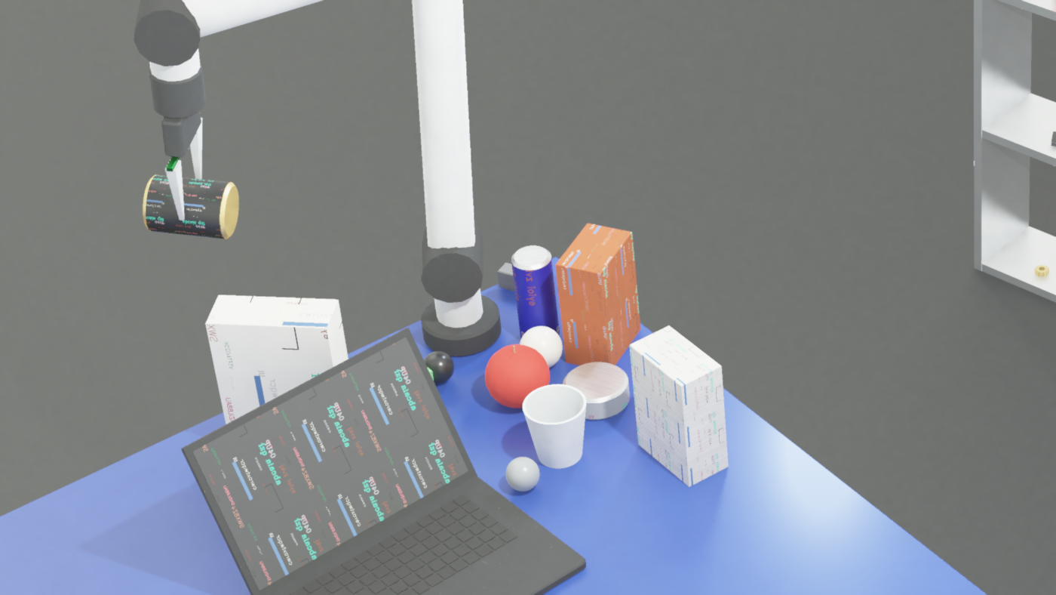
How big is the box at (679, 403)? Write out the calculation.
Physical span ≈ 19.3 cm
Opposite edges: (673, 329), (687, 484)
Span in the image = √((687 - 673)² + (484 - 329)²) = 156 px
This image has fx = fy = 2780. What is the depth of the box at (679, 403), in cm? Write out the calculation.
Depth = focal length × physical span / span in the image = 2780 × 19.3 / 156 = 343.9 cm
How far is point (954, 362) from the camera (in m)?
5.05
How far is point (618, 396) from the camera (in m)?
3.58
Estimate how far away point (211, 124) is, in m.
5.94
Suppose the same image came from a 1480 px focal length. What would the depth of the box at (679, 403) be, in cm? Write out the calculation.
Depth = focal length × physical span / span in the image = 1480 × 19.3 / 156 = 183.1 cm
